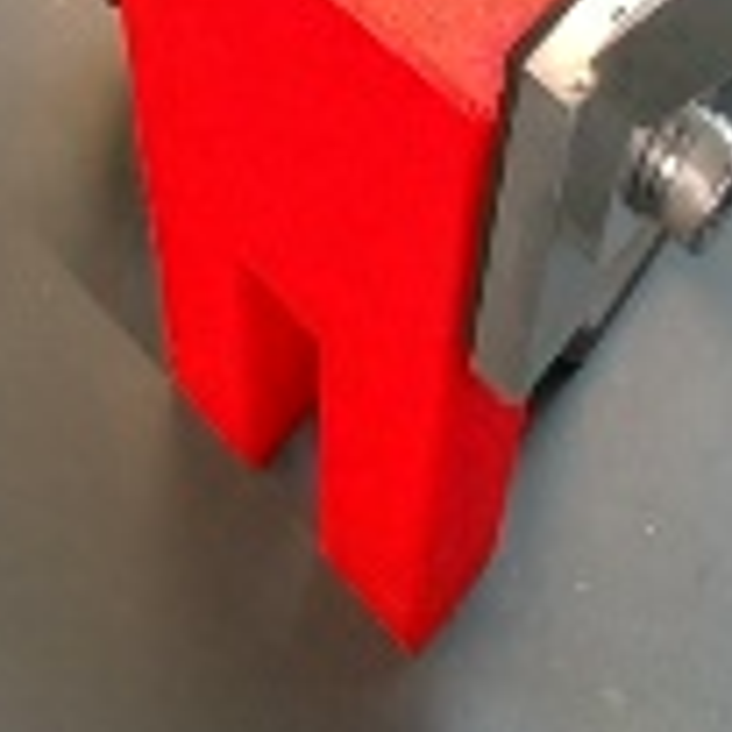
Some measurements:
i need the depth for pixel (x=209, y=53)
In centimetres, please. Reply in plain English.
That's 14.3 cm.
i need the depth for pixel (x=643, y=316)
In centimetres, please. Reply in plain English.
That's 22.4 cm.
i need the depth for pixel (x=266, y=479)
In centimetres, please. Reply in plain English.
That's 20.5 cm.
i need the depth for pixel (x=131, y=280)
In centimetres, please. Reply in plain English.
That's 22.3 cm.
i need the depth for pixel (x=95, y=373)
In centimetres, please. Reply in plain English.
That's 21.4 cm.
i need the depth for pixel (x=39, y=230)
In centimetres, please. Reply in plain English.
That's 22.8 cm.
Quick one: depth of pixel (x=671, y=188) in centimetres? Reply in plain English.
Roughly 11.2 cm.
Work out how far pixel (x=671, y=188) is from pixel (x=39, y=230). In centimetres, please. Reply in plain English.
Looks like 15.3 cm.
